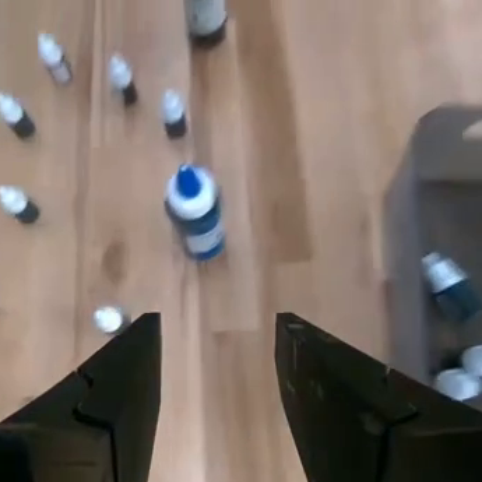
Prompt: Exercise: find the lateral displacement from the fingertips to the small white-capped bottle at column 18, row 204. (in centimeters)
Response: 13.3 cm to the left

Prompt: Exercise: find the lateral displacement from the fingertips to the whitish cap at column 458, row 384. (in centimeters)
Response: 15.4 cm to the right

Prompt: what depth is the small white-capped bottle at column 18, row 204 at
(in centimeters)
Response: 34.4 cm

Prompt: What's the gripper-frame vertical offset between the gripper's line and the whitish cap at column 458, row 384? (in centimeters)
Response: 11.0 cm down

Prompt: Estimate depth: the whitish cap at column 458, row 384. (in centimeters)
Response: 26.4 cm

